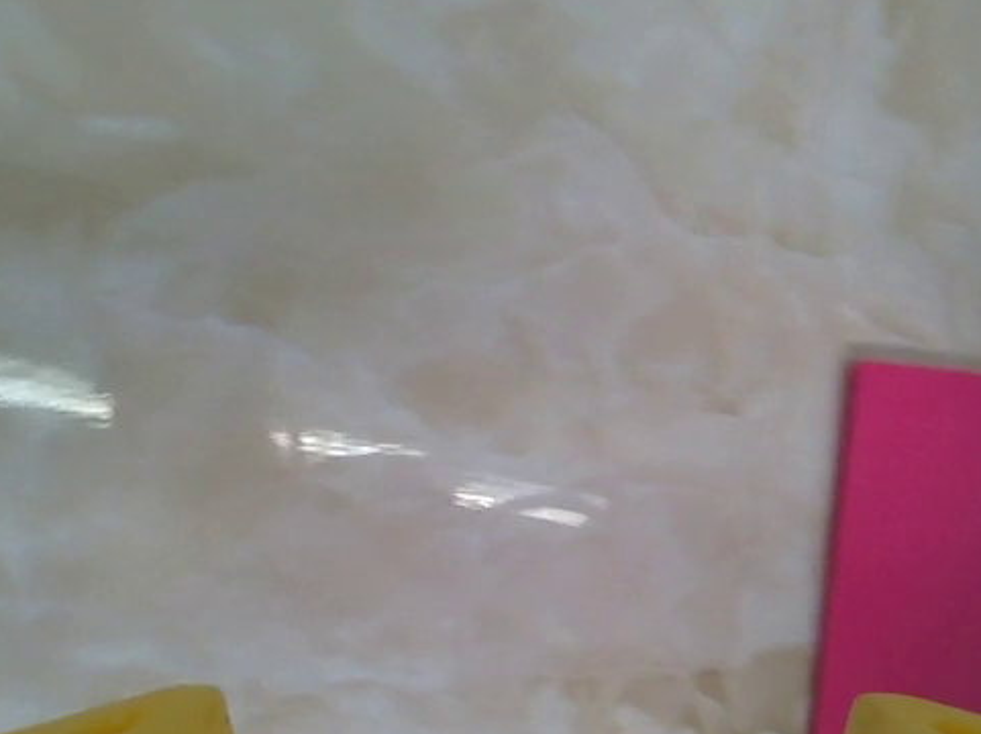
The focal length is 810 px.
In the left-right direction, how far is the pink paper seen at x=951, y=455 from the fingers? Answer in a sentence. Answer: The left/right gap between the gripper fingers and the pink paper measures 11.7 centimetres right.
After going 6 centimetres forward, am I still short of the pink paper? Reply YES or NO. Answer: YES.
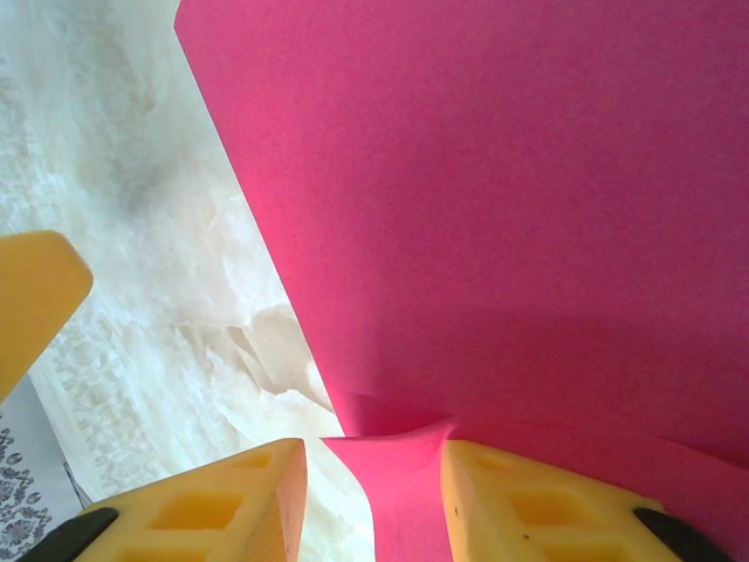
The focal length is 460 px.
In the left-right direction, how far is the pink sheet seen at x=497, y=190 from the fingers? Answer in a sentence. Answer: The left/right gap between the gripper fingers and the pink sheet seen at x=497, y=190 measures 1.7 centimetres right.
